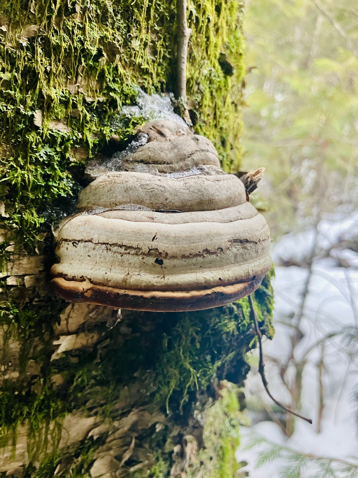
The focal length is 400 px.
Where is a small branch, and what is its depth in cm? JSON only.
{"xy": [263, 365], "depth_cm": 30.1}
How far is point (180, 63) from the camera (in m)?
0.273
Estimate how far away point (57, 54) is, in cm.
21.8
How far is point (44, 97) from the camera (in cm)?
21.5
